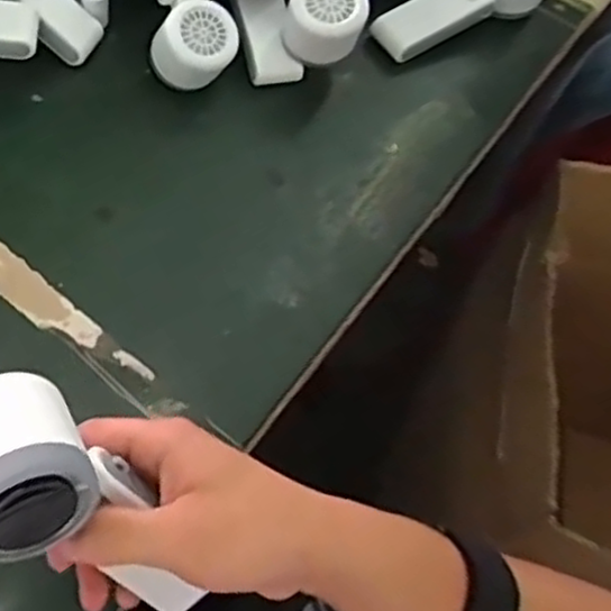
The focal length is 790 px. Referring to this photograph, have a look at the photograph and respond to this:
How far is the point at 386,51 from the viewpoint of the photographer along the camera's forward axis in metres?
0.671

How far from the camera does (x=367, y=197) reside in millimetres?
606

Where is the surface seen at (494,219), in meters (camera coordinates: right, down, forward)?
(0.296, -0.149, 1.372)

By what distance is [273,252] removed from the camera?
57.2 centimetres

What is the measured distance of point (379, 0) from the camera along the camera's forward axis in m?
0.720

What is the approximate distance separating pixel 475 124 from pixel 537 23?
0.144 metres

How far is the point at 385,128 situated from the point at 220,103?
13.2cm

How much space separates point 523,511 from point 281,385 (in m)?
0.291

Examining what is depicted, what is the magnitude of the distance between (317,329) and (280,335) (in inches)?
0.96

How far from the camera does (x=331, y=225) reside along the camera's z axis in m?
0.588

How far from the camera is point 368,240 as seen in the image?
582mm

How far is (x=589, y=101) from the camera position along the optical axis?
1058mm

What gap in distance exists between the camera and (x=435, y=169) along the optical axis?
2.061ft

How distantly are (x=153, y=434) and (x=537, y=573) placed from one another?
7.83 inches

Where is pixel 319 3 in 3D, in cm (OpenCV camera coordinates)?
(1.0, -22.6, 57.9)

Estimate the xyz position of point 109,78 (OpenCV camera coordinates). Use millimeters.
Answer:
(-156, -183, 603)

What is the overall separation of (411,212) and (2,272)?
298mm

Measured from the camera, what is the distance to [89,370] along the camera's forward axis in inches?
19.40
